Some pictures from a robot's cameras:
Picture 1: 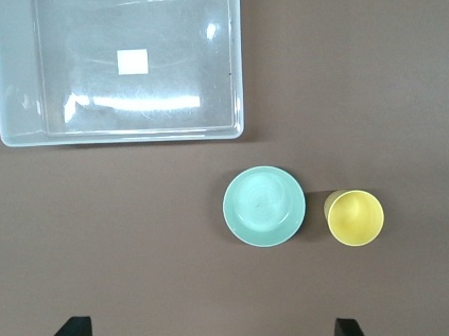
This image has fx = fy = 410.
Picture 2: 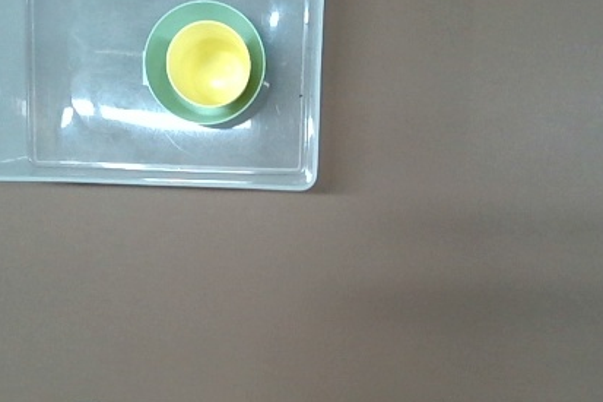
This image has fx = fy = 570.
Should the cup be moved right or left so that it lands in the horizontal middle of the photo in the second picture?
right
